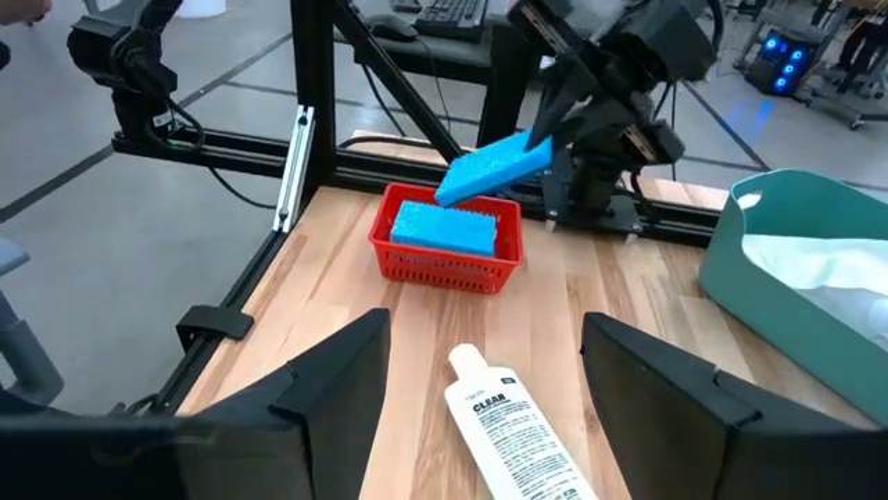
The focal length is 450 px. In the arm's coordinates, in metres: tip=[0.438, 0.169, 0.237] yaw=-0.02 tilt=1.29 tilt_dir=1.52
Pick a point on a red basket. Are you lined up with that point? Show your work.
Red basket: at (444, 261)
Where the gripper would land if lowered straight down: below the image
Error right in the image ≈ 0.008 m
Error up in the image ≈ 0.278 m
Image right, in the arm's axes = (cos(yaw), sin(yaw)) = (cos(-0.02), sin(-0.02)) = (1.000, -0.020)
Image up, in the arm's axes = (-sin(yaw), cos(yaw)) = (0.020, 1.000)
Move = error right × image right + error up × image up = 0.008 × (1.000, -0.020) + 0.278 × (0.020, 1.000) = (0.014, 0.278) m
New position = tip + move = (0.438, 0.169) + (0.014, 0.278) = (0.452, 0.447) m
Distance to move = √(0.014² + 0.278²) = 0.278 m
Lined up (within 0.02 m)? 0.278 ≥ 0.02, so no
